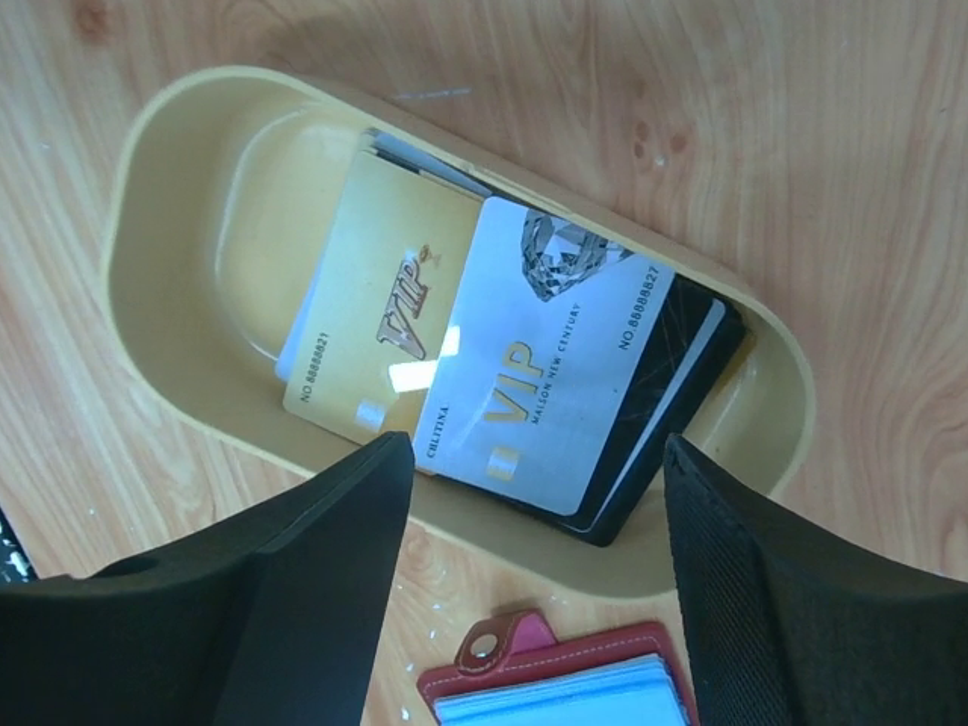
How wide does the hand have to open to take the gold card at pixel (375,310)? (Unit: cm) 4.2 cm
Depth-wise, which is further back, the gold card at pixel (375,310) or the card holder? the card holder
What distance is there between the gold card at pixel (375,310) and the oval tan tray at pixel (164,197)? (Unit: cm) 6.3 cm
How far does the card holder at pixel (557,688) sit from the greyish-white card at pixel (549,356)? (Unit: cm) 14.2 cm
